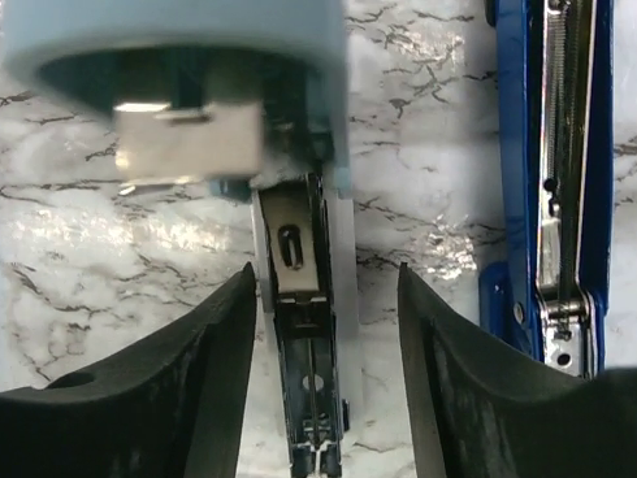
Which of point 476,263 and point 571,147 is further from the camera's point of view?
point 476,263

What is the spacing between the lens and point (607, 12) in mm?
113

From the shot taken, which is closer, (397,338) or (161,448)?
(161,448)

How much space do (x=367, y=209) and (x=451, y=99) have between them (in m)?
0.04

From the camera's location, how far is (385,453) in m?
0.19

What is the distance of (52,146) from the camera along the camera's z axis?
153mm

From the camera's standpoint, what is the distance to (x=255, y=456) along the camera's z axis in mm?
188

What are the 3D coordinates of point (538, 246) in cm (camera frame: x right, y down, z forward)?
(5.9, 0.2, 13.2)

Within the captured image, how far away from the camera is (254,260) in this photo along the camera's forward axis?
6.42 inches

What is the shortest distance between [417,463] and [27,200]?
13.4cm

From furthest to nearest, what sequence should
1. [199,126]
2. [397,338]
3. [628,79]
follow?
[397,338] > [628,79] > [199,126]

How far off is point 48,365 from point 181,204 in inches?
2.93

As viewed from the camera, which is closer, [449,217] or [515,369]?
[515,369]

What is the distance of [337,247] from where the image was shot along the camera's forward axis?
0.16 metres

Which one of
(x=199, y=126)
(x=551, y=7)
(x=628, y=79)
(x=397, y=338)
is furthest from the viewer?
(x=397, y=338)

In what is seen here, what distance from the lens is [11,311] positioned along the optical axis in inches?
6.70

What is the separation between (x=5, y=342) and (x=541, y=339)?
0.17 m

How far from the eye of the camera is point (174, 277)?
0.17 meters

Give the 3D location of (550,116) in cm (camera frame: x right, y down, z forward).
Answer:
(5.7, -3.0, 12.0)

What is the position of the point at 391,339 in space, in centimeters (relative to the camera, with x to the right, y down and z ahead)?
(2.5, 3.4, 17.2)

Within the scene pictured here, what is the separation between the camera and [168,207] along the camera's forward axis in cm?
15.8

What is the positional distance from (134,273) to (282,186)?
0.246ft
